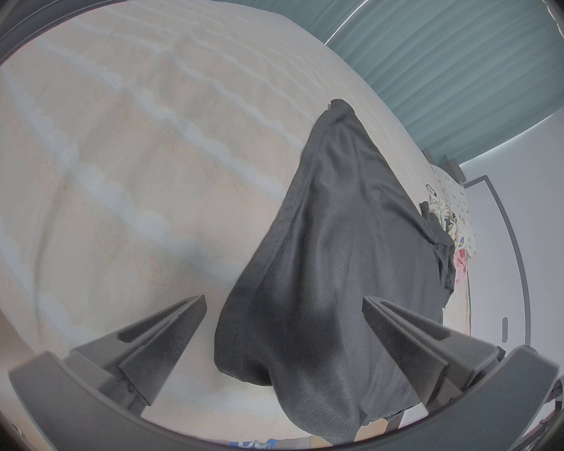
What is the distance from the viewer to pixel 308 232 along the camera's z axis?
13.6 cm

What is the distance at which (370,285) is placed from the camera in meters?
0.165

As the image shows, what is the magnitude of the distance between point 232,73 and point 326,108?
0.170 m

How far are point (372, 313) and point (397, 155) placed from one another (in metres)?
0.540

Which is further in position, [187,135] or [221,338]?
[187,135]

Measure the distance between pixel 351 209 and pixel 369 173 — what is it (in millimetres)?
117

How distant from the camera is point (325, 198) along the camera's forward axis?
0.161 metres

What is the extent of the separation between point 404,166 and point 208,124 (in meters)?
0.547

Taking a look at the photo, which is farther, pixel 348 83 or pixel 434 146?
pixel 434 146

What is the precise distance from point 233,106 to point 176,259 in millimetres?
152

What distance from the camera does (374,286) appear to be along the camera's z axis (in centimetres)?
16.9

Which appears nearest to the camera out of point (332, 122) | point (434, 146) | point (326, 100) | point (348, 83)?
point (332, 122)

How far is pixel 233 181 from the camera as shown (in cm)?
12.4

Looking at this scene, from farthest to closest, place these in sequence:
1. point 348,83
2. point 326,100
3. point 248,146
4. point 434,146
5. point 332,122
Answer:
point 434,146 → point 348,83 → point 326,100 → point 332,122 → point 248,146

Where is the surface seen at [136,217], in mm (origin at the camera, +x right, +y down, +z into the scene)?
(-85, -4, 81)

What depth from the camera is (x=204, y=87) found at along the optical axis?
0.435 ft

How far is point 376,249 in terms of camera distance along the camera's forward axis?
0.189m

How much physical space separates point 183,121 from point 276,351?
18.2cm

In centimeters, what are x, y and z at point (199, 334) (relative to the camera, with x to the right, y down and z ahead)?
(-4.6, 6.2, 8.1)

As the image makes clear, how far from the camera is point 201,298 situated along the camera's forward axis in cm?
8.6

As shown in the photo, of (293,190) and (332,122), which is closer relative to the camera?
(293,190)

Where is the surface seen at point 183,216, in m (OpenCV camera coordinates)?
(-0.061, -0.005, 0.097)

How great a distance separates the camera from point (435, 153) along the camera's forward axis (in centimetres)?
127.6
